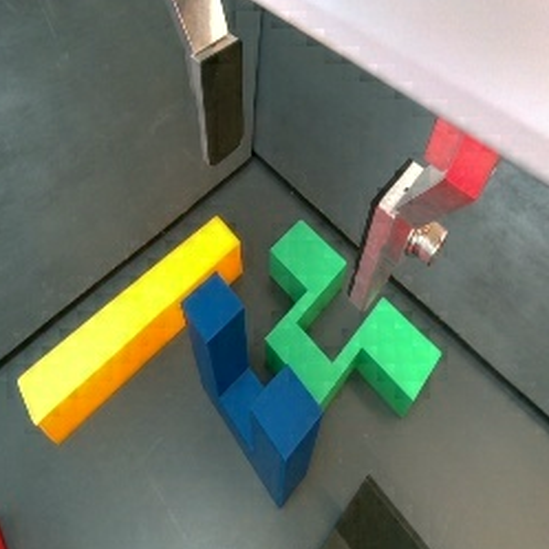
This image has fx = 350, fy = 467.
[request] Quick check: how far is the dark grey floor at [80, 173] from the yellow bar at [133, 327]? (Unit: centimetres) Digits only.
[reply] 13.6
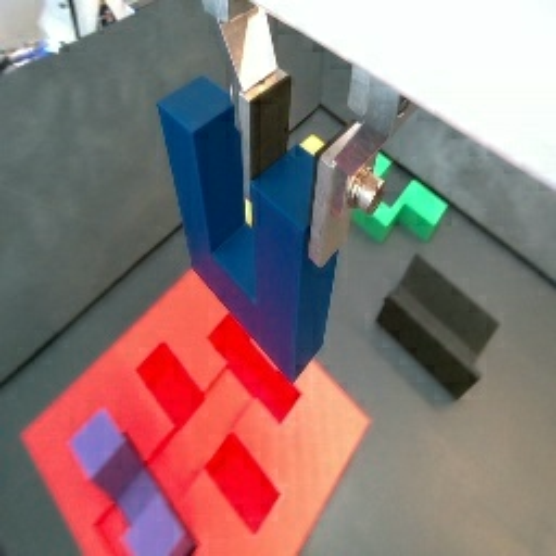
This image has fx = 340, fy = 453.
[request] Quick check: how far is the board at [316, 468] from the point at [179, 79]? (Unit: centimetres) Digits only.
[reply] 41.7
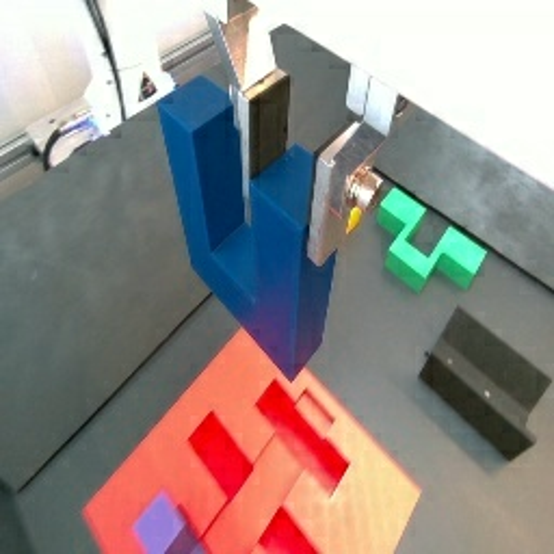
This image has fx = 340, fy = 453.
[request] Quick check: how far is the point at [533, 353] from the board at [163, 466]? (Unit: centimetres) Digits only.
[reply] 48.5
